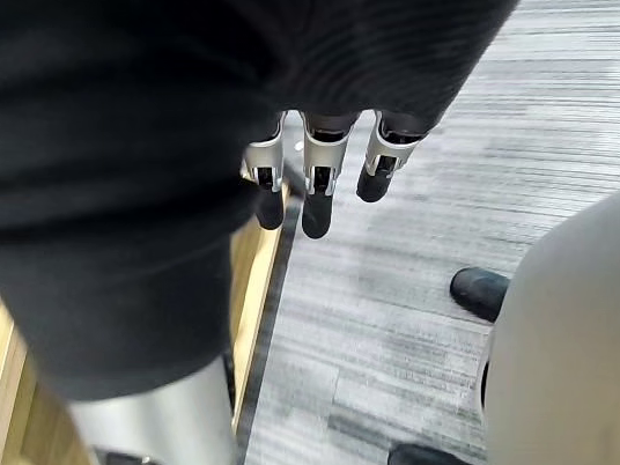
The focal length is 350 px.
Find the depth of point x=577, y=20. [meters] Approximately 0.552 meters.
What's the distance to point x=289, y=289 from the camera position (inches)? Roughly 25.4 inches from the viewpoint.
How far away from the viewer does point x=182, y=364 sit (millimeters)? That's 59 millimeters.
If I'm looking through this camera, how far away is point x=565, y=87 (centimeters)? 54.1 centimeters.
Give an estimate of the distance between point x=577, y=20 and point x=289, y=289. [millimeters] Best guess: 625 millimeters.
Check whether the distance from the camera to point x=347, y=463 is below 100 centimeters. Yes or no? yes
